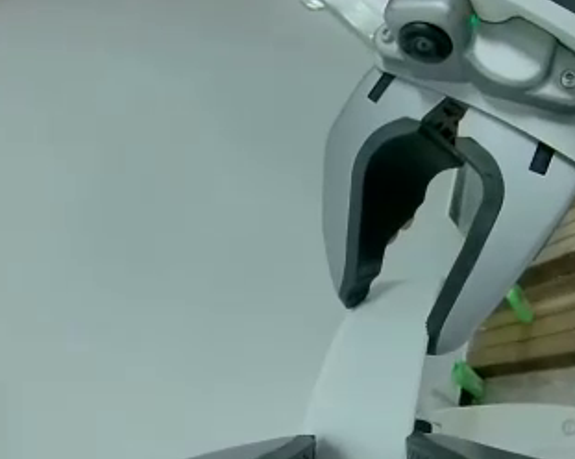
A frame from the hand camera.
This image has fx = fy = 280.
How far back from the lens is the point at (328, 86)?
128.8 centimeters.
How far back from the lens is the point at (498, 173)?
7.8 centimeters.
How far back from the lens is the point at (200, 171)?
76.6 centimeters.
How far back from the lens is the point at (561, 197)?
6.4 centimeters.
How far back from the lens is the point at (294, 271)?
74.8 centimeters.
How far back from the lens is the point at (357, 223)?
12.6 centimeters.
